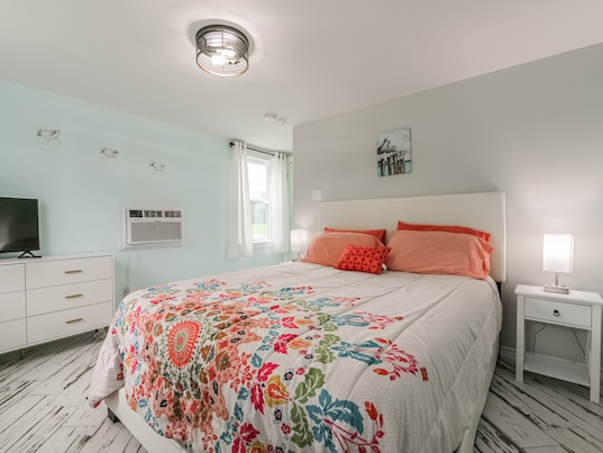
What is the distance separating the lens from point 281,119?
10.8 ft

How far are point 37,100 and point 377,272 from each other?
11.1ft

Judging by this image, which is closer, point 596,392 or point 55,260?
point 596,392

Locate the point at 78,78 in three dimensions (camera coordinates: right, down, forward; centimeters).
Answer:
(-189, -125, 220)

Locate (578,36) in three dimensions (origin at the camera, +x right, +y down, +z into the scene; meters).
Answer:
(1.84, -1.27, 1.94)

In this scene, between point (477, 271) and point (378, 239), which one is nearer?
point (477, 271)

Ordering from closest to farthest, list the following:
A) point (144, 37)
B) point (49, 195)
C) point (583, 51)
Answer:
point (144, 37) → point (583, 51) → point (49, 195)

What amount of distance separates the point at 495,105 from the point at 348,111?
1368 millimetres

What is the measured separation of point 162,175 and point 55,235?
4.10 ft

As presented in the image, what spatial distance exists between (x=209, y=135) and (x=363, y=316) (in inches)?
137

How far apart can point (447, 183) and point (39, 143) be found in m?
3.80

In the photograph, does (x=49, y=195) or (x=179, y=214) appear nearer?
(x=49, y=195)

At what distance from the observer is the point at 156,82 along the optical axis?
7.63ft

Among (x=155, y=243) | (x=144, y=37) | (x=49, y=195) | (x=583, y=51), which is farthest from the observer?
(x=155, y=243)

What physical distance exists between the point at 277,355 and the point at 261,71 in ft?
7.08

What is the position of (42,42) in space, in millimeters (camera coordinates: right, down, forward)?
(-1758, -1246, 1744)

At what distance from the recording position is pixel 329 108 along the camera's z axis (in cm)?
305

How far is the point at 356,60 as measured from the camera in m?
2.11

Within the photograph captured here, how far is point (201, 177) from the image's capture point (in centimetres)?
373

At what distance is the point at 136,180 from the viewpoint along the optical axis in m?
3.09

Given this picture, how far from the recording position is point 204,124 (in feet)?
11.1

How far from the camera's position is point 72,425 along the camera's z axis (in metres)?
1.48

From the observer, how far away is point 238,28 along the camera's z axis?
1716 millimetres
